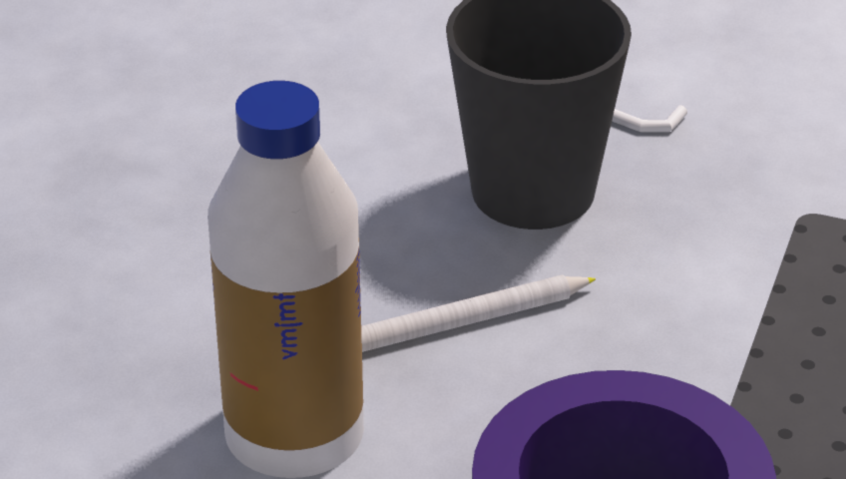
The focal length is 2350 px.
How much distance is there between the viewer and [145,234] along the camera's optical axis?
40.64 inches

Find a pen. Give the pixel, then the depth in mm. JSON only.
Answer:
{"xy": [470, 310], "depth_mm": 978}

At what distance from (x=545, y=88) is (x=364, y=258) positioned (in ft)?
0.374

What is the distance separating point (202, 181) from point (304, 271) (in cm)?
22.2

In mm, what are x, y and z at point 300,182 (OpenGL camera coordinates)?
(-44, 21, -840)

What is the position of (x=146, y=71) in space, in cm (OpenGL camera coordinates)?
(-13.3, 8.1, -112.8)

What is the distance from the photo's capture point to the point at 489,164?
101.4 cm

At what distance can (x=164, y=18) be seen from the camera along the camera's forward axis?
1.163m

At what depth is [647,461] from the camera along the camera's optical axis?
2.936ft

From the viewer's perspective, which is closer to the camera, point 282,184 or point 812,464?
point 282,184

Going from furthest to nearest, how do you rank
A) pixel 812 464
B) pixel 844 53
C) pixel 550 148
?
pixel 844 53, pixel 550 148, pixel 812 464

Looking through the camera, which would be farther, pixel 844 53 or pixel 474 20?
pixel 844 53

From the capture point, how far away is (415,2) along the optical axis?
1174 millimetres

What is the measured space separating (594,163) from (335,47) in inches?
7.09

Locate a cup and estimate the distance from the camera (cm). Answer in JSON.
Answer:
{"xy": [536, 122], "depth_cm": 98.5}

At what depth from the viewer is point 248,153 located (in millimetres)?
840

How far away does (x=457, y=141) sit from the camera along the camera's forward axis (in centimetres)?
108.4

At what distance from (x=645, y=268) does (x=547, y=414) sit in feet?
0.518

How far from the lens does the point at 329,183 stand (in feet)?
2.787
